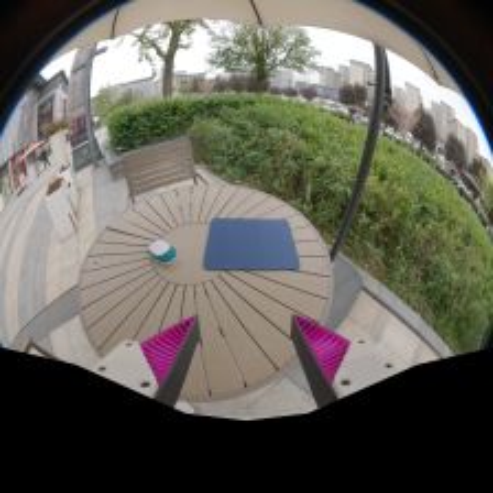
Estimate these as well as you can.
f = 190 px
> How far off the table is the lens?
39.3 cm.
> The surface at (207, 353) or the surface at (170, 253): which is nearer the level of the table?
The surface at (207, 353).
